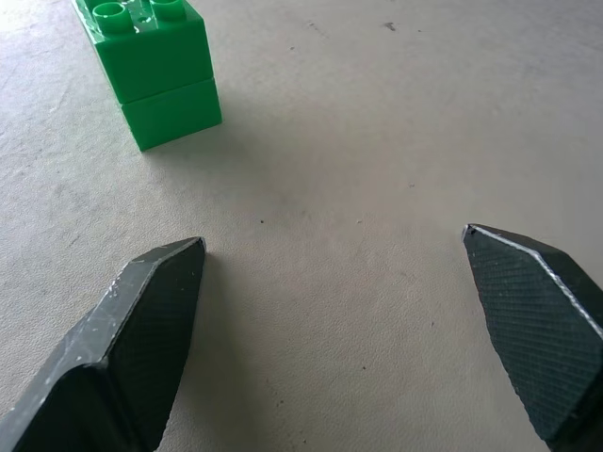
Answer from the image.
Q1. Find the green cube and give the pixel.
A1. x=155, y=69

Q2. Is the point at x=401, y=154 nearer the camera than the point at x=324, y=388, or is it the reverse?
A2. The point at x=324, y=388 is the nearer one.

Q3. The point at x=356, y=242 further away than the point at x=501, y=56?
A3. no

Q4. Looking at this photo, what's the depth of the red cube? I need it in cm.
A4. I can't find the red cube in this picture.

